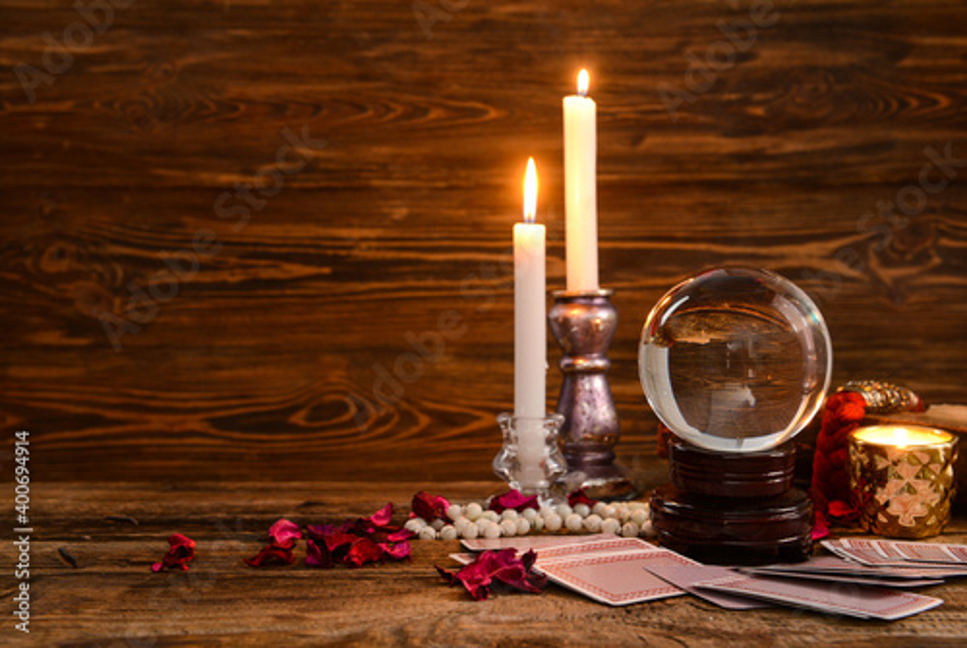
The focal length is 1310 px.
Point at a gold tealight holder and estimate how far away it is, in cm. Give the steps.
Pixel: (902, 478)
Edge pixels: (888, 426), (919, 536)
Size in pixels = sqrt((919 - 888)**2 + (536 - 426)**2) = 114 px
Actual size ~ 6.1 cm
Depth = focal length * actual size / size in pixels = 1310 * 6.1 / 114 = 70.1 cm
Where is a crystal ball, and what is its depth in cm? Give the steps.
Pixel: (735, 360)
Edge pixels: (639, 358), (830, 360)
Size in pixels = sqrt((830 - 639)**2 + (360 - 358)**2) = 191 px
Actual size ~ 9.8 cm
Depth = focal length * actual size / size in pixels = 1310 * 9.8 / 191 = 67.2 cm
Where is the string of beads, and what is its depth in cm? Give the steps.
Pixel: (538, 521)
Edge pixels: (405, 525), (650, 517)
Size in pixels = sqrt((650 - 405)**2 + (525 - 517)**2) = 245 px
Actual size ~ 13.8 cm
Depth = focal length * actual size / size in pixels = 1310 * 13.8 / 245 = 73.8 cm
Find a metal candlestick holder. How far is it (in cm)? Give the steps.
Pixel: (588, 393)
Edge pixels: (579, 293), (598, 498)
Size in pixels = sqrt((598 - 579)**2 + (498 - 293)**2) = 206 px
Actual size ~ 12.6 cm
Depth = focal length * actual size / size in pixels = 1310 * 12.6 / 206 = 80.1 cm
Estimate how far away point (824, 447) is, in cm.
74.9
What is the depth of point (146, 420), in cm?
107.2
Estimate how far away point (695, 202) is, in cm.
106.0
